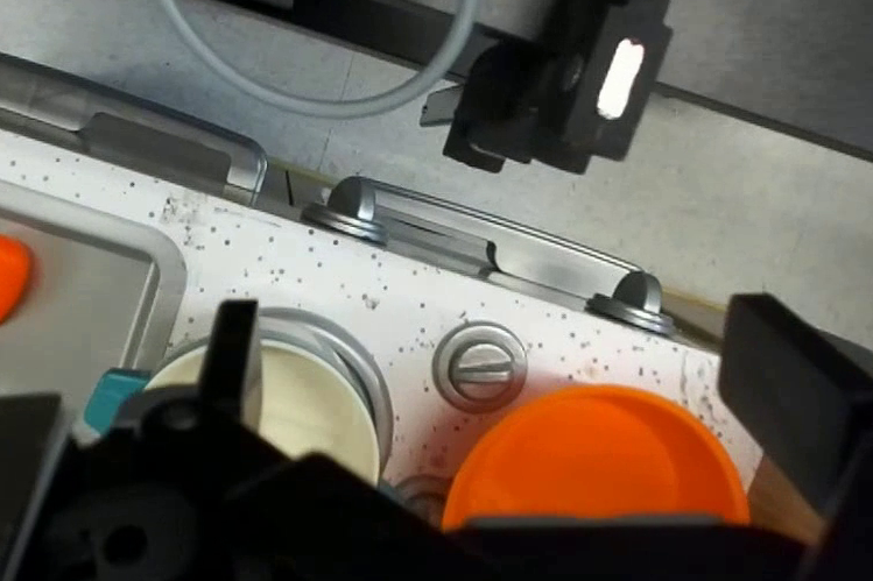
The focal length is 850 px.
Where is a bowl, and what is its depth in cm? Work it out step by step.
Position in the image: (597, 452)
Edge pixels: (466, 457), (727, 453)
Span in pixels = √((727 − 466)² + (457 − 453)²) = 261 px
Actual span ≈ 13.1 cm
Distance = focal length × actual span / span in pixels = 850 × 13.1 / 261 = 42.7 cm
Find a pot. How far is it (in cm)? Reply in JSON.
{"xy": [318, 397], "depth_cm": 42.9}
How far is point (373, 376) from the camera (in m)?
0.456
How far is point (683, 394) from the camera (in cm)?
47.6
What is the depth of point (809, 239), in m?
1.051
